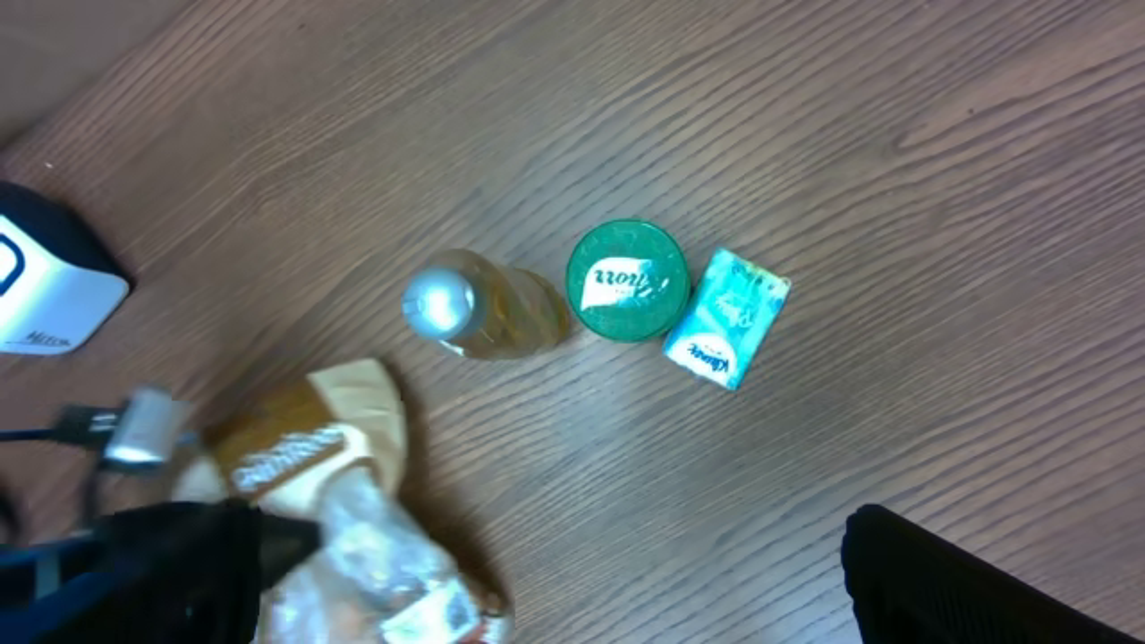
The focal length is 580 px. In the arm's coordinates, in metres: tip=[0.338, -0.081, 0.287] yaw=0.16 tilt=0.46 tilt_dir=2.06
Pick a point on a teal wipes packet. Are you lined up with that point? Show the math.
Teal wipes packet: at (712, 342)
Where the gripper would land: (639, 374)
Error right in the picture ≈ 0.044 m
Error up in the picture ≈ 0.023 m
Picture right, in the arm's axes = (cos(yaw), sin(yaw)) = (cos(0.16), sin(0.16)) = (0.987, 0.159)
Picture up, in the arm's axes = (-sin(yaw), cos(yaw)) = (-0.159, 0.987)
Move = error right × picture right + error up × picture up = 0.044 × (0.987, 0.159) + 0.023 × (-0.159, 0.987) = (0.040, 0.030) m
Goal = tip + move = (0.338, -0.081) + (0.040, 0.030) = (0.378, -0.051) m
Length of the move = √(0.040² + 0.030²) = 0.050 m
Lined up (within 0.02 m)? 0.050 ≥ 0.02, so no
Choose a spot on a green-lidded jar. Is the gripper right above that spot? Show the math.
Green-lidded jar: at (627, 276)
Where the gripper would land: (639, 374)
Error right in the picture ≈ -0.004 m
Error up in the picture ≈ 0.058 m
Picture right, in the arm's axes = (cos(yaw), sin(yaw)) = (cos(0.16), sin(0.16)) = (0.987, 0.159)
Picture up, in the arm's axes = (-sin(yaw), cos(yaw)) = (-0.159, 0.987)
Move = error right × picture right + error up × picture up = -0.004 × (0.987, 0.159) + 0.058 × (-0.159, 0.987) = (-0.013, 0.057) m
Goal = tip + move = (0.338, -0.081) + (-0.013, 0.057) = (0.325, -0.024) m
Length of the move = √((-0.013)² + 0.057²) = 0.058 m
Lined up (within 0.02 m)? 0.058 ≥ 0.02, so no
